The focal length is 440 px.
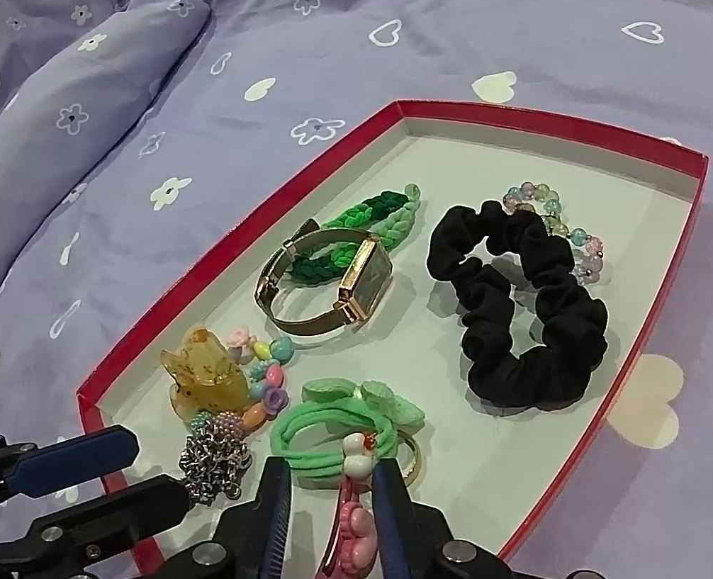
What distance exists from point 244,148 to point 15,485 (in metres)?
0.307

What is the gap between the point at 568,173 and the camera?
0.215 metres

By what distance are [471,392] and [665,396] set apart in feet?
0.242

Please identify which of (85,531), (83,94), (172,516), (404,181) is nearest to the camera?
(85,531)

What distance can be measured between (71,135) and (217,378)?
0.498 metres

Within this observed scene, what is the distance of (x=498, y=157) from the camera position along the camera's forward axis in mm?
246

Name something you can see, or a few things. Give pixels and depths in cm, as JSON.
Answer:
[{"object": "black scrunchie", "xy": [526, 324], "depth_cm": 16.0}]

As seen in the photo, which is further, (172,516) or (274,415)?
(274,415)

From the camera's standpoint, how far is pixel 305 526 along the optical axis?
0.136 m

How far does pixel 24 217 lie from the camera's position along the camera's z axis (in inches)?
17.09

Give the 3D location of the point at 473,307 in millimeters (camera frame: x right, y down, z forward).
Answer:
(44, 6, 161)

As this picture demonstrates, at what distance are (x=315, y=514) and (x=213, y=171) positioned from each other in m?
0.296

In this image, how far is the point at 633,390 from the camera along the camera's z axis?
0.418 feet

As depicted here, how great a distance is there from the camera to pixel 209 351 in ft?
0.595

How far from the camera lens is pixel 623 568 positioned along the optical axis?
0.296 feet

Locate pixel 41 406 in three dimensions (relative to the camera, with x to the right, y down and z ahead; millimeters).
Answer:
(-223, 75, 242)

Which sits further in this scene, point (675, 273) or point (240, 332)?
point (240, 332)

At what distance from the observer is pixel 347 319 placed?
189 mm
